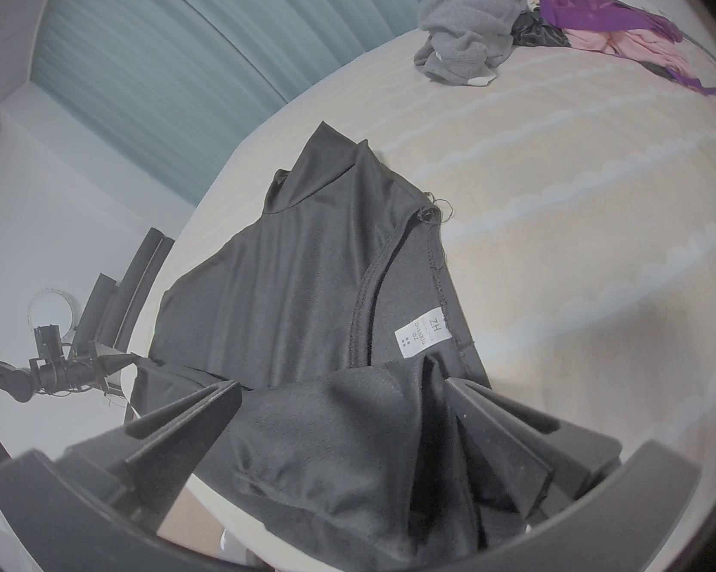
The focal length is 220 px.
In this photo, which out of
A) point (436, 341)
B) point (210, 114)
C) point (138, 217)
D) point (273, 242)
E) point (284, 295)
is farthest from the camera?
point (138, 217)

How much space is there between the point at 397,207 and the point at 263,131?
1011mm

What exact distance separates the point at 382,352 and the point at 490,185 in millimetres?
142

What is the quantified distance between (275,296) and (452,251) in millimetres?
160

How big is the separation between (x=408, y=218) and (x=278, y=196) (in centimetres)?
22.3

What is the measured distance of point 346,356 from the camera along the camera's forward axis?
14.0 cm

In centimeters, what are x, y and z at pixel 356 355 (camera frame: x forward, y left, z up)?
(13.7, 0.1, -4.3)

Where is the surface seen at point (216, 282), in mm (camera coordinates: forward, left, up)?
(300, 215, 3)

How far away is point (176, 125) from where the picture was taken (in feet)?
3.915

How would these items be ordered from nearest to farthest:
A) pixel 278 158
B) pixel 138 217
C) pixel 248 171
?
pixel 278 158 → pixel 248 171 → pixel 138 217

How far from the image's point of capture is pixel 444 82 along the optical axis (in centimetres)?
24.0

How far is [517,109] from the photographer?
15.7cm

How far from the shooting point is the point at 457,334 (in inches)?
4.58

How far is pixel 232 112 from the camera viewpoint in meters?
1.176

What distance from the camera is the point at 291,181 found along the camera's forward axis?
285mm

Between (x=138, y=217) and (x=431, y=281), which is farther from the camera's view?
(x=138, y=217)

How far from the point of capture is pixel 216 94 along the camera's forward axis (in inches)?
40.88

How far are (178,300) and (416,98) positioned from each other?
558mm

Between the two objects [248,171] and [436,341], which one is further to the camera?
[248,171]

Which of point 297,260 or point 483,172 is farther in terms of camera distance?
point 297,260

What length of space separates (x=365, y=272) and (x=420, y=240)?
0.148 ft

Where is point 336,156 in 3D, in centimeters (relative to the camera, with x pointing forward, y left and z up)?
(25.0, 2.4, 15.9)

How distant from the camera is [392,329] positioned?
137 millimetres
